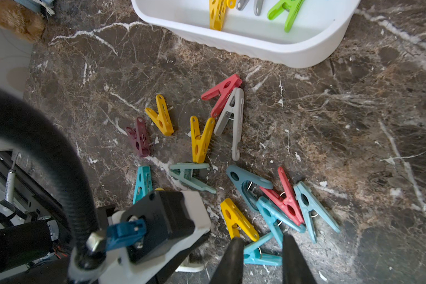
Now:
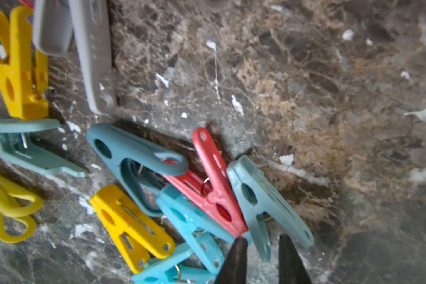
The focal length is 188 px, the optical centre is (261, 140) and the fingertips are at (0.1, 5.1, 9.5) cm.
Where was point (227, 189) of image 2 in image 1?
[293, 197]
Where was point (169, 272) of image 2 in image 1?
[256, 251]
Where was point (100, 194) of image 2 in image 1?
[226, 201]
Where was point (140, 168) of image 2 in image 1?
[249, 187]
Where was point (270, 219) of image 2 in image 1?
[316, 215]
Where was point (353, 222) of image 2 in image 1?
[363, 220]
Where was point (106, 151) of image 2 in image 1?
[236, 177]
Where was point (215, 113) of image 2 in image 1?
[286, 160]
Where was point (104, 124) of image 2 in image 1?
[235, 165]
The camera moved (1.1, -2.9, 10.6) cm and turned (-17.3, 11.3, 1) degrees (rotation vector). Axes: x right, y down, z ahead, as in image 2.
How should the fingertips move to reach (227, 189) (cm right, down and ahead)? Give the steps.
Match in image 1: (293, 197)
Lens distortion: small, but non-square pixels can throw off triangulation
Depth ~ 9.5 cm
Right of the camera ~ -1.7 cm
Down from the camera ~ 2.3 cm
Offset = (right, down, depth) - fingertips = (-1.7, 2.3, 9.5) - (0.1, 5.1, 9.5) = (-1.8, -2.8, 0.0) cm
Between the fingers? no
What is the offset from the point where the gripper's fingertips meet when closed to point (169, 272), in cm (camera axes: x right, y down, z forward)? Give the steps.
Match in image 1: (256, 251)
Lens distortion: small
Corrected for the turn = (256, 251) rotated by (17.3, -11.3, -1) degrees = (222, 186)
Parallax in y = 186 - 272 = -86 px
Pixels from centre = 186 - 140 = 46 px
Depth = (focal length * move down - pixels from centre * move ahead) / parallax = (188 * (-2.9) - 46 * 10.6) / (-86) = (-545.2 - 487.6) / (-86) = -1032.8 / (-86) = 12.0 cm
Right of the camera ~ -5.9 cm
Down from the camera ~ 7.9 cm
Offset = (right, down, depth) - fingertips = (-5.9, 7.9, 12.0) - (0.1, 5.1, 9.5) = (-6.0, 2.8, 2.5) cm
Between the fingers? no
